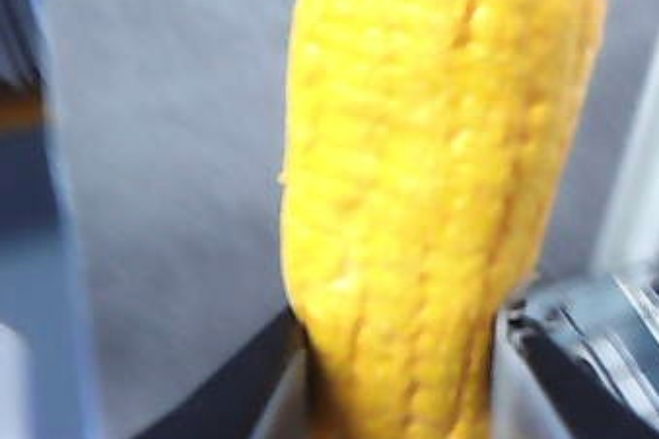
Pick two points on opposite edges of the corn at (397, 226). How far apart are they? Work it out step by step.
True size ~ 3.5 cm
Endpoints: (281, 212), (539, 245)
Apparent size = sqrt((539 - 281)**2 + (245 - 212)**2) = 260 px
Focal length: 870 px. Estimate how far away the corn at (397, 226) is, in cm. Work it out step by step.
Distance = focal length * true size / apparent size = 870 * 3.5 / 260 = 11.7 cm
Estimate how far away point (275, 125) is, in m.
0.583
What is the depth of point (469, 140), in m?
0.106
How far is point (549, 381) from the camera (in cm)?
9.6
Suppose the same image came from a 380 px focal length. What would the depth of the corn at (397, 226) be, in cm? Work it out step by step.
Distance = focal length * true size / apparent size = 380 * 3.5 / 260 = 5.1 cm
